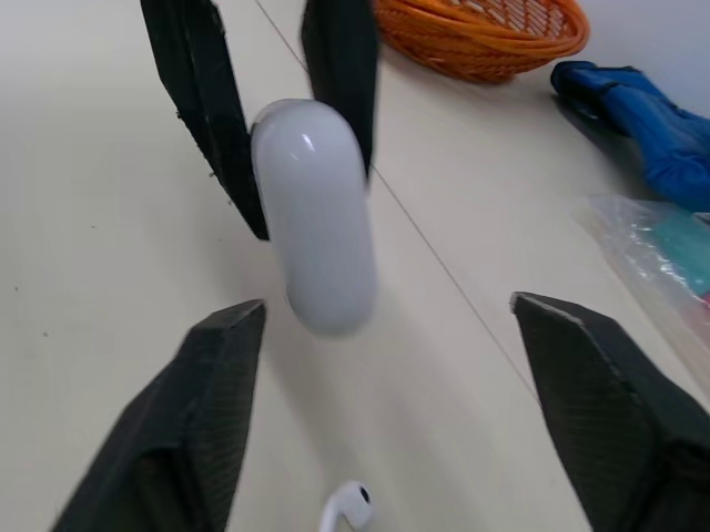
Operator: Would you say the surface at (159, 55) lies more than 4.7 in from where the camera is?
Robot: No.
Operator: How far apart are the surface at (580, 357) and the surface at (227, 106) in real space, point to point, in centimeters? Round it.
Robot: 9 cm.
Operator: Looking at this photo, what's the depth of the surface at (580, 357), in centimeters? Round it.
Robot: 7 cm.
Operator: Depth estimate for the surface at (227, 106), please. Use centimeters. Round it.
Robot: 9 cm.
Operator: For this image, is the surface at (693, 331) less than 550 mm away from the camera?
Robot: Yes.
